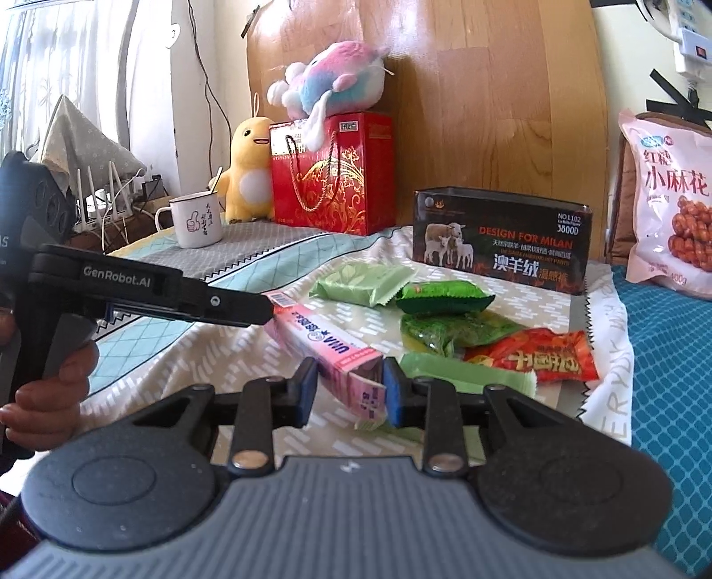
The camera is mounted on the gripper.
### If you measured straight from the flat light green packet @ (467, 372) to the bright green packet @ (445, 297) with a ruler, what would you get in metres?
0.074 m

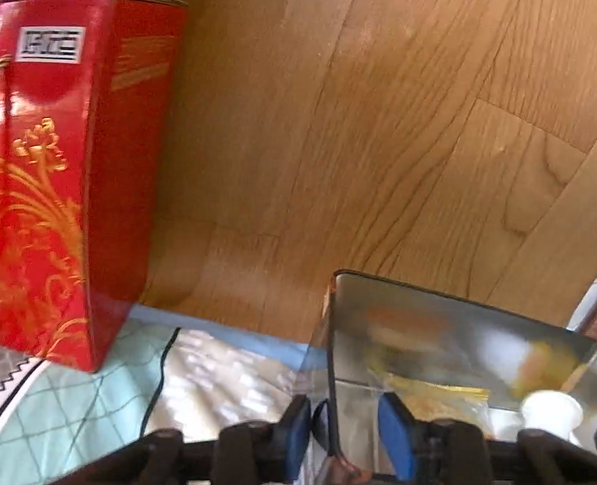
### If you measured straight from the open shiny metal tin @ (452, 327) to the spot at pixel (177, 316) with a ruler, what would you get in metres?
0.179 m

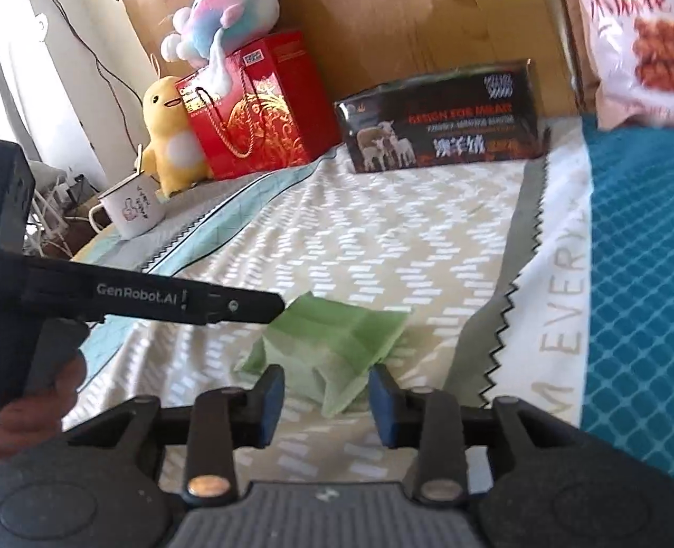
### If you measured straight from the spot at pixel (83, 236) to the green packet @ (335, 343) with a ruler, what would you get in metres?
0.862 m

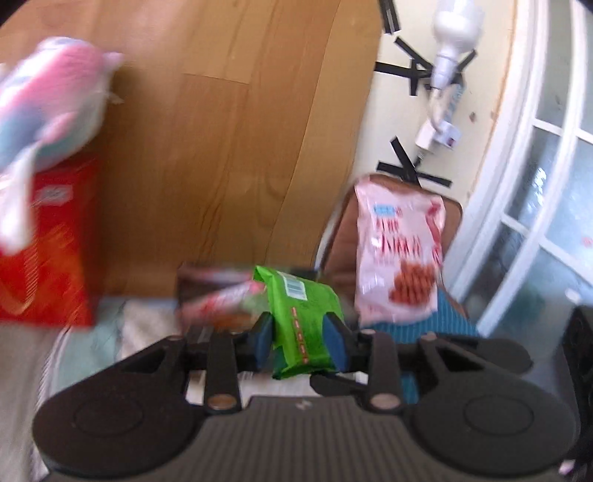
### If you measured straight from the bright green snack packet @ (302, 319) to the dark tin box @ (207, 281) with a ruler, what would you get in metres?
0.187 m

